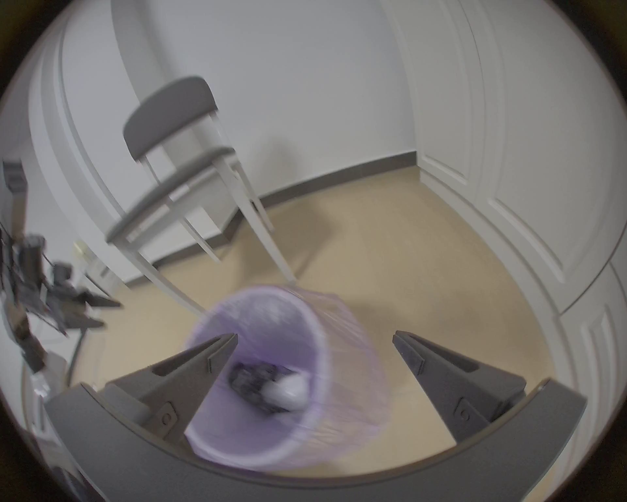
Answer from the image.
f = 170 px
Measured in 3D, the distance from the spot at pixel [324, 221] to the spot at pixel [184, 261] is 0.948 meters.
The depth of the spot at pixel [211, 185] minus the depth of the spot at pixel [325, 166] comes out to -0.570 meters.
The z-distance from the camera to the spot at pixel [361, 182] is 0.891 meters.
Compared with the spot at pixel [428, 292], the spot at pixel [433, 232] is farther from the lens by 0.118 meters.
